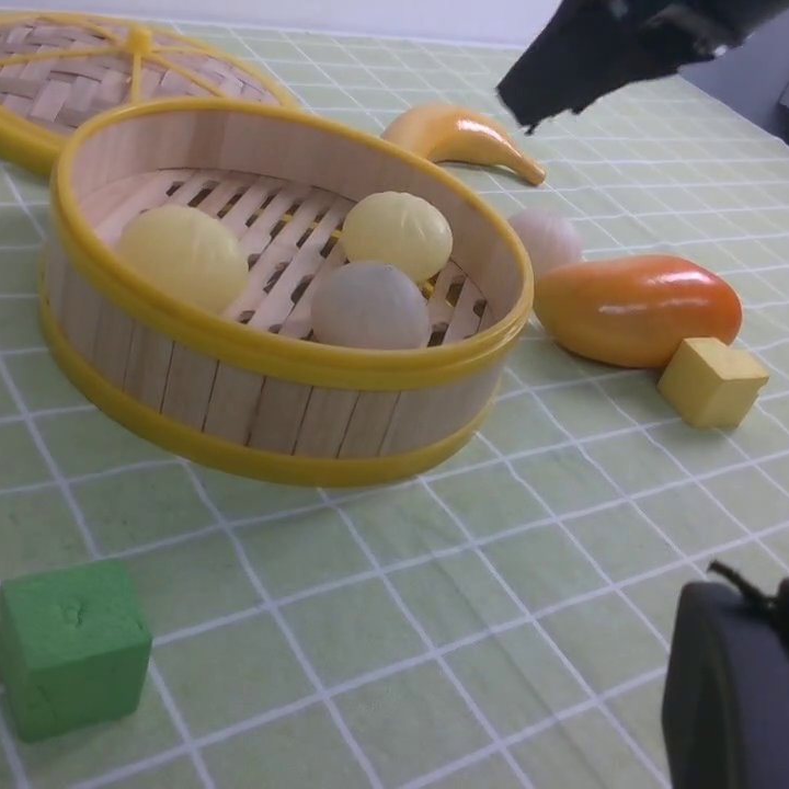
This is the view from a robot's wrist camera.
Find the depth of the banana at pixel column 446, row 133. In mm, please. 672 mm.
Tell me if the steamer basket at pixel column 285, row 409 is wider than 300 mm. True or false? False.
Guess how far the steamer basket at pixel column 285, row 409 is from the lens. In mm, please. 376 mm.
